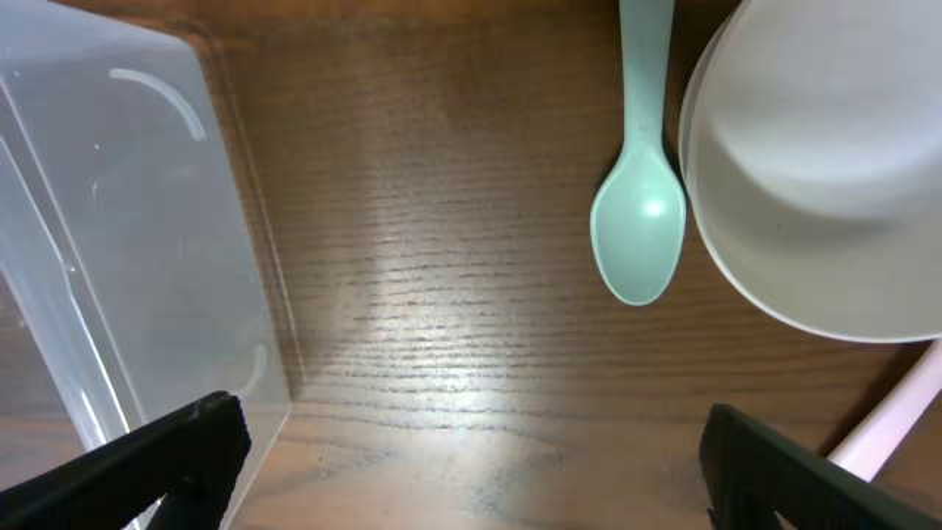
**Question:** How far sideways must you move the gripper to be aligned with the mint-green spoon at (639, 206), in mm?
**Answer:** 61 mm to the right.

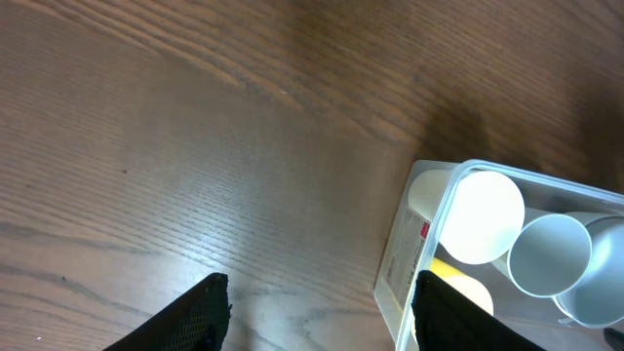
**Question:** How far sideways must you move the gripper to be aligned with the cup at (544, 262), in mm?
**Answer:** 219 mm to the right.

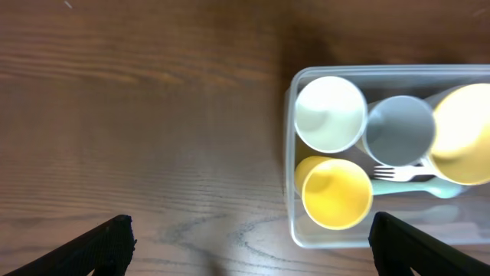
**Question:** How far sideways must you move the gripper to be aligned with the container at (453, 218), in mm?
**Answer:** 311 mm to the right.

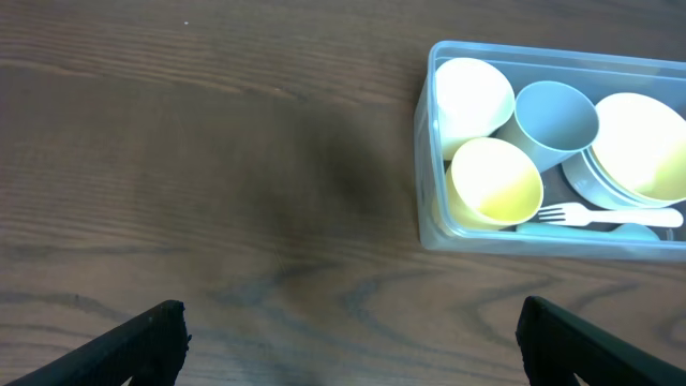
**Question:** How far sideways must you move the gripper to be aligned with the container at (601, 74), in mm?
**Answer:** 253 mm to the right.

